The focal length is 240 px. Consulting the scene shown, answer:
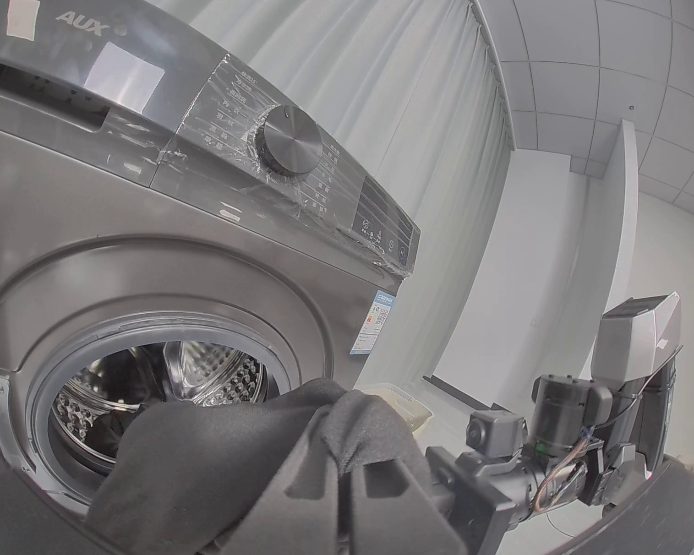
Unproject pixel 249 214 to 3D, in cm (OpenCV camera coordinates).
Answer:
(-7.9, -5.1, 18.0)

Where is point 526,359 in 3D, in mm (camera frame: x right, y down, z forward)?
(1784, 802, 1957)

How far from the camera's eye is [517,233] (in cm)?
215.3

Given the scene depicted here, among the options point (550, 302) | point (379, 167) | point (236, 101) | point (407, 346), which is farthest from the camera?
point (550, 302)

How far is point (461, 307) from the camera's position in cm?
227.2

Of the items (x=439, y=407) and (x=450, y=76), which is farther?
(x=439, y=407)

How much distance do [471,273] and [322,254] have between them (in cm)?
224.5

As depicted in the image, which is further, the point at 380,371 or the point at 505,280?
the point at 505,280

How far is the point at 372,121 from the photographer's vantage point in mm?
787

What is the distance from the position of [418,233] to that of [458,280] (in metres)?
1.73

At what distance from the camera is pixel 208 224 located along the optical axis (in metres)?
0.16

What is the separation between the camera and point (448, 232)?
148.6 cm

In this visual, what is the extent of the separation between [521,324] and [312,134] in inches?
100.98

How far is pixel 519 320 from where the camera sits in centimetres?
200.3

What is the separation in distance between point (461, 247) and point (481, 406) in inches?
62.68

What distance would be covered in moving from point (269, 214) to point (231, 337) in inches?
4.75

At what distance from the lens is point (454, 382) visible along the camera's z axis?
218.1 centimetres

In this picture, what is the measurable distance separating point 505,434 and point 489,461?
23 millimetres

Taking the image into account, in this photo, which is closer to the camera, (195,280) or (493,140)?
(195,280)

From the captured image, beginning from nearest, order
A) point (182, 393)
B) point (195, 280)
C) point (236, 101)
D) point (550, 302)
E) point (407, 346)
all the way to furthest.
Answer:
point (236, 101) < point (195, 280) < point (182, 393) < point (407, 346) < point (550, 302)

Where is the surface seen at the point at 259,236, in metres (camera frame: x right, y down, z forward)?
(-0.074, -0.035, 0.194)

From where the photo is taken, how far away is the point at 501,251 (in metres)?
2.20

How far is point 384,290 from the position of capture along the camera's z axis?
36.8cm
